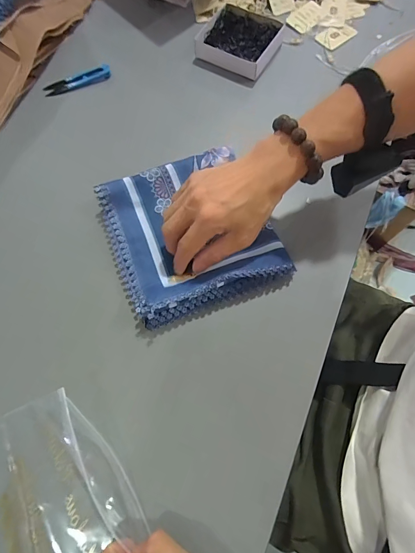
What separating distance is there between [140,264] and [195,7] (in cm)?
46.6

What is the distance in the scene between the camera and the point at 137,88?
494mm

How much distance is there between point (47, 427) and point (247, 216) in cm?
29.4

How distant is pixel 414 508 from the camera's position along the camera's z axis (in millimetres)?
303

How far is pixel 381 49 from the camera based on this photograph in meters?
0.503

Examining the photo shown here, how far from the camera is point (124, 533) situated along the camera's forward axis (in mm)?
297

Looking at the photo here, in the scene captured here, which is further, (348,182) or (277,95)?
(277,95)

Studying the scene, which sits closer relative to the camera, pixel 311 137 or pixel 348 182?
pixel 311 137

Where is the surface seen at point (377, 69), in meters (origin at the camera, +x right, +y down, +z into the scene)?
(0.158, -0.192, 0.301)

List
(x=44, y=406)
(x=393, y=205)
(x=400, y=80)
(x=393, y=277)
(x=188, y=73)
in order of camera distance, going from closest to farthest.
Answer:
(x=400, y=80) < (x=44, y=406) < (x=188, y=73) < (x=393, y=205) < (x=393, y=277)

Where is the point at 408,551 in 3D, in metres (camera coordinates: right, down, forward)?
(0.182, 0.250, 0.296)

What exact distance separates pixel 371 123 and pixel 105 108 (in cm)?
38.4

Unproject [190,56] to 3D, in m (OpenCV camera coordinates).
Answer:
(-0.025, -0.337, 0.499)

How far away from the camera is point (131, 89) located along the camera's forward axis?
494 millimetres

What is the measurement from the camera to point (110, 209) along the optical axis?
1.290 ft

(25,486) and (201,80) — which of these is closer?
(25,486)

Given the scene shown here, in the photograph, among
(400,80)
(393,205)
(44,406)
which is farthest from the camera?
(393,205)

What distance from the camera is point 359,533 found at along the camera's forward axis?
376mm

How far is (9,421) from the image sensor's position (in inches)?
13.03

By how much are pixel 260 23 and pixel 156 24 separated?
17.1cm

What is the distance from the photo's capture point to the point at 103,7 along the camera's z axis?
54.7 centimetres

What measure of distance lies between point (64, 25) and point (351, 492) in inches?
30.24

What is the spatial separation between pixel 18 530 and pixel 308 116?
487 millimetres
